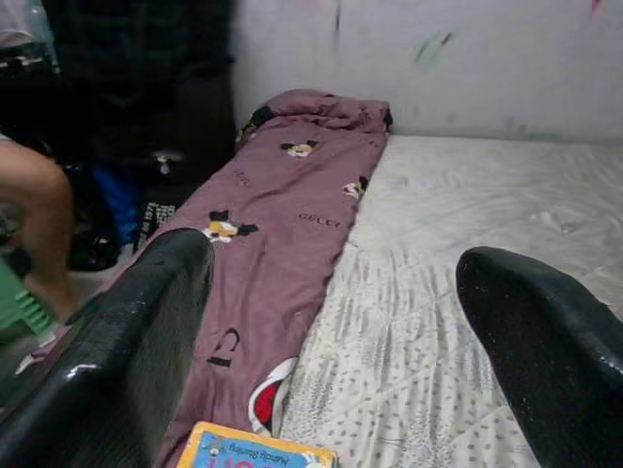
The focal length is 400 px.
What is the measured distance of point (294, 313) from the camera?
0.612 m

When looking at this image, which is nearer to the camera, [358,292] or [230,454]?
[230,454]

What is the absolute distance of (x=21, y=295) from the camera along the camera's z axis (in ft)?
3.568

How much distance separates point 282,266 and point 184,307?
0.639 m

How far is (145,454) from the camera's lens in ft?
0.228

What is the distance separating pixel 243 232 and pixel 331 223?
186 millimetres

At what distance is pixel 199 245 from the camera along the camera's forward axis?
9.2 centimetres

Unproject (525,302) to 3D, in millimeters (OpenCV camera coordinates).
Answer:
(41, 13, 75)

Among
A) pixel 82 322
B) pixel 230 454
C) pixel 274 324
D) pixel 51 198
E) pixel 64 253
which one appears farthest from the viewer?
pixel 64 253

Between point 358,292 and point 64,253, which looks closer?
point 358,292

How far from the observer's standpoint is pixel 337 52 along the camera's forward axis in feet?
4.288

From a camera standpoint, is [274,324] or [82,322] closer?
[82,322]

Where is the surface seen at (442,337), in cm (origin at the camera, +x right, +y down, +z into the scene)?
(19.2, 15.6, 58.1)

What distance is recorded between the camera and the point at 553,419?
0.068 meters

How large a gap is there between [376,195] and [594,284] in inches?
19.07

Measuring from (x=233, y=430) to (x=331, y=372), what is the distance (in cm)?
15.0

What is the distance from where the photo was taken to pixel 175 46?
1.026 meters

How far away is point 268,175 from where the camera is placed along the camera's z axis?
104.7 cm

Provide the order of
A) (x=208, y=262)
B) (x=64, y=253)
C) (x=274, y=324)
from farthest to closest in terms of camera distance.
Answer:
(x=64, y=253)
(x=274, y=324)
(x=208, y=262)

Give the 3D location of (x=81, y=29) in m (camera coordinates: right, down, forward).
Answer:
(-0.606, -0.531, 1.035)

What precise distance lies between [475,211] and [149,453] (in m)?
0.922

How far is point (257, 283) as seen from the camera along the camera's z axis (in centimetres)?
67.7

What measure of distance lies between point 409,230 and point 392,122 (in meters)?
0.661
